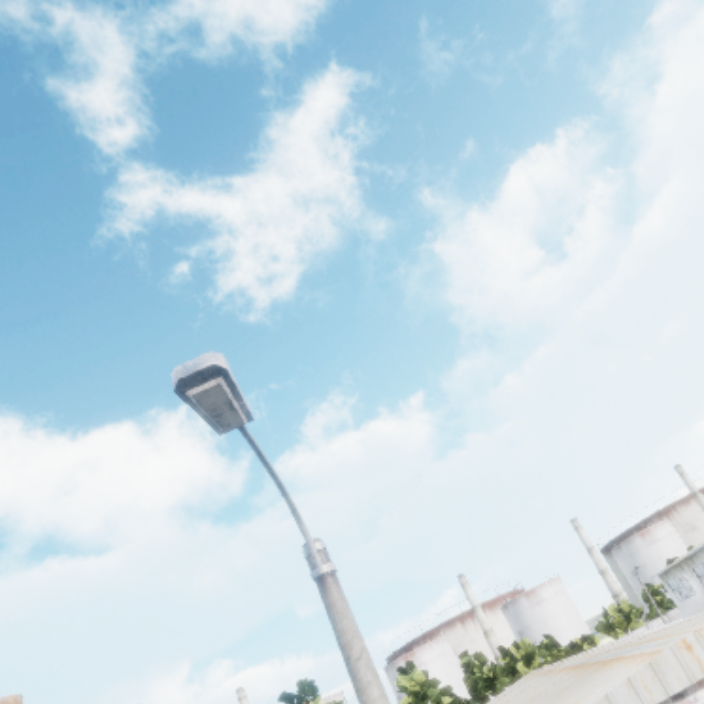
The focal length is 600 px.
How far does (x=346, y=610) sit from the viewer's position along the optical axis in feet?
21.3

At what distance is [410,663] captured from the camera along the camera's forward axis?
56.5 metres

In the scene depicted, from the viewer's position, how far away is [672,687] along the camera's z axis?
1043 cm

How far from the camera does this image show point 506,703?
99.0ft

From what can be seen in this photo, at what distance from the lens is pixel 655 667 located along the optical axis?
35.0 ft

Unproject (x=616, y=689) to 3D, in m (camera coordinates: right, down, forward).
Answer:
(5.22, 6.69, 10.65)

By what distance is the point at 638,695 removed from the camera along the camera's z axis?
10515mm

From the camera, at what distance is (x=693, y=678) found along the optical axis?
10.4 m

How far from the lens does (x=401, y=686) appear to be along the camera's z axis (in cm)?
5590

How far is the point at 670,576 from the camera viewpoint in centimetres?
5155
